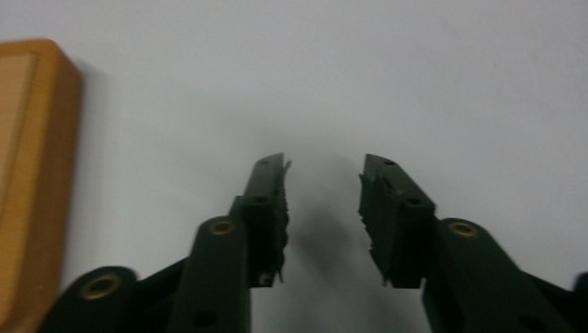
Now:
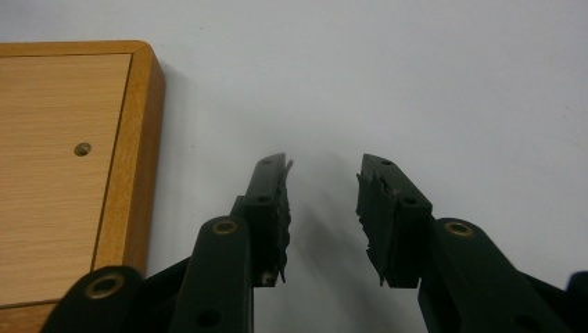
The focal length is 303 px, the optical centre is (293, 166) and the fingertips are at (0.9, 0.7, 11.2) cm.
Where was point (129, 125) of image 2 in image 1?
[30, 126]
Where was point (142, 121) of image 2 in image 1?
[45, 121]
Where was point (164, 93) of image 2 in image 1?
[81, 92]
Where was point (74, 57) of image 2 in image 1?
out of view
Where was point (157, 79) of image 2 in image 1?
[69, 78]
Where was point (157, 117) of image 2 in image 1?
[71, 116]
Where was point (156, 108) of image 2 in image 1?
[67, 107]
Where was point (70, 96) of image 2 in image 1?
out of view
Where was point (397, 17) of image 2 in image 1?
out of view
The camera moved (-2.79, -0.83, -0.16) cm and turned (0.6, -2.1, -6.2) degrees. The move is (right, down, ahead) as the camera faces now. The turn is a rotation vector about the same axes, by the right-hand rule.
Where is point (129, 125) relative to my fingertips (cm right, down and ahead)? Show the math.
Match in image 1: (30, 126)
Lens distortion: small
Without the rotation = (30, 126) rotated by (-0.6, 2.1, 6.2) degrees = (55, 104)
Parallax in x = 55 − 129 = -74 px
Pixels from centre = 55 − 293 = -238 px
Depth = (focal length × move right − pixels from centre × move ahead) ÷ parallax = (303 × (-2.79) − (-238) × (-0.16)) ÷ (-74) = (-845.37 − 38.08) ÷ (-74) = -883.45 ÷ (-74) = 11.9 cm
Right of the camera = (x − centre x) × depth ÷ focal length = (129 − 293) × 11.9 ÷ 303 = -6.4 cm
Down from the camera = (y − centre y) × depth ÷ focal length = (125 − 166) × 11.9 ÷ 303 = -1.6 cm
Offset = (right, down, depth) − fingertips = (-6.4, -1.6, 11.9) − (0.9, 0.7, 11.2) = (-7.3, -2.3, 0.7) cm
If I closed now, would that point be between the fingertips? no
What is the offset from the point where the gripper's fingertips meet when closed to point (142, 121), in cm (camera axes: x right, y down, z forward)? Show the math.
Match in image 1: (45, 121)
Lens distortion: small
Without the rotation = (45, 121) rotated by (-0.6, 2.1, 6.2) degrees = (69, 100)
Parallax in x = 69 − 142 = -73 px
Pixels from centre = 69 − 293 = -224 px
Depth = (focal length × move right − pixels from centre × move ahead) ÷ parallax = (303 × (-2.79) − (-224) × (-0.16)) ÷ (-73) = (-845.37 − 35.84) ÷ (-73) = -881.21 ÷ (-73) = 12.1 cm
Right of the camera = (x − centre x) × depth ÷ focal length = (142 − 293) × 12.1 ÷ 303 = -6.0 cm
Down from the camera = (y − centre y) × depth ÷ focal length = (121 − 166) × 12.1 ÷ 303 = -1.8 cm
Offset = (right, down, depth) − fingertips = (-6.0, -1.8, 12.1) − (0.9, 0.7, 11.2) = (-6.9, -2.5, 0.9) cm
If I closed now, would that point be between the fingertips? no
